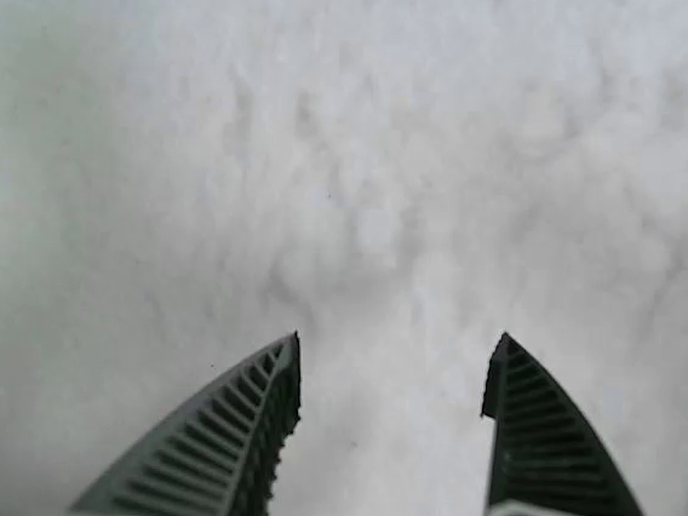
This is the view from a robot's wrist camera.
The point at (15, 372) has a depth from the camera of 157 mm.
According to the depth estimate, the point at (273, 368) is 114 mm from the camera.
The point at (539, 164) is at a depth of 154 mm.
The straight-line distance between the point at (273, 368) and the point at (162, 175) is 74 mm.
